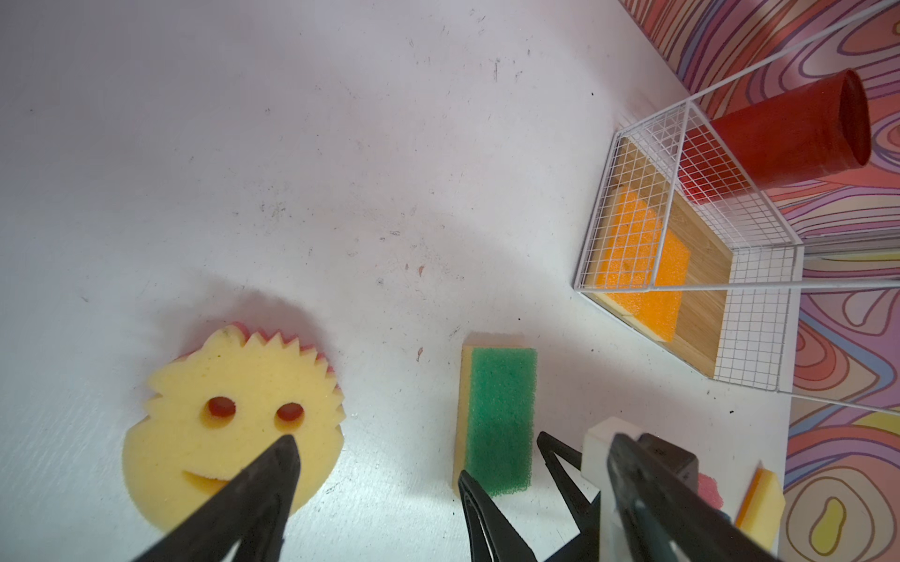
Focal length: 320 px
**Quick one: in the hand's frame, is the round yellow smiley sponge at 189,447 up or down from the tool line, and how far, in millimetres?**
55 millimetres down

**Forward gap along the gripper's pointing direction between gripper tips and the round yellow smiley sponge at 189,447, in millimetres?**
44 millimetres

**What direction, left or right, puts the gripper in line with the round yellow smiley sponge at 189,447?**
Left

